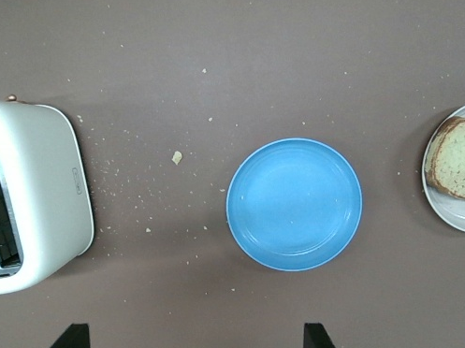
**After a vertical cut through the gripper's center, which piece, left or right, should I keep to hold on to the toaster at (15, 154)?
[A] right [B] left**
B

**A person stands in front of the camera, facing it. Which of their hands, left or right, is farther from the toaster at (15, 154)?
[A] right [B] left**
B

